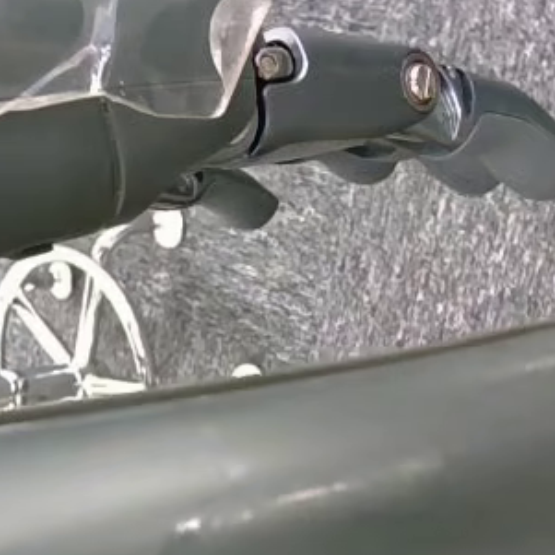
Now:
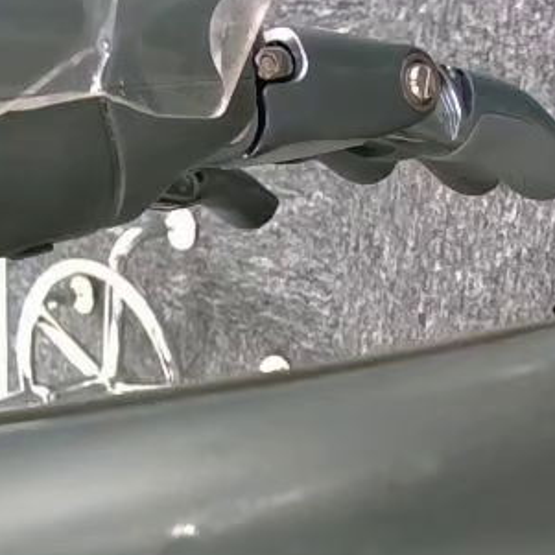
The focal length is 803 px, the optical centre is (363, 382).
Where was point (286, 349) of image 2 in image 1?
[261, 358]
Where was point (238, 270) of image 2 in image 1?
[221, 274]
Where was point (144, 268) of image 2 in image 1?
[127, 261]
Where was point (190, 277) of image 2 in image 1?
[172, 276]
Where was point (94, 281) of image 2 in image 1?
[75, 269]
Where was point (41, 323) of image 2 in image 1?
[16, 305]
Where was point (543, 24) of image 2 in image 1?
[548, 73]
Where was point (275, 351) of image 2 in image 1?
[250, 359]
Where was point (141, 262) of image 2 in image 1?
[124, 255]
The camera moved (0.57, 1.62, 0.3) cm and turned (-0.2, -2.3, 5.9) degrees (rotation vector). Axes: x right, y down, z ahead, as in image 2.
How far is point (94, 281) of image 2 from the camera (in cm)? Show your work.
Match in image 1: (75, 269)
Lens distortion: small
Without the rotation = (75, 269) rotated by (0.2, 2.3, -5.9) degrees = (101, 296)
Shift in y = 296 - 281 = 15 px
Pixels from centre = 296 - 382 = -86 px
Depth = (focal length · move down - pixels from centre · move ahead) / shift = (803 · 1.62 - (-86) · 0.3) / 15 = (1300.86 - (-25.8)) / 15 = 1326.66 / 15 = 88.4 cm
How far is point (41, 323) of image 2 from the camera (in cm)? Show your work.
Match in image 1: (16, 305)
Lens distortion: small
Without the rotation = (16, 305) rotated by (0.2, 2.3, -5.9) degrees = (47, 337)
Shift in y = 337 - 323 = 14 px
Pixels from centre = 337 - 382 = -45 px
Depth = (focal length · move down - pixels from centre · move ahead) / shift = (803 · 1.62 - (-45) · 0.3) / 14 = (1300.86 - (-13.5)) / 14 = 1314.36 / 14 = 93.9 cm
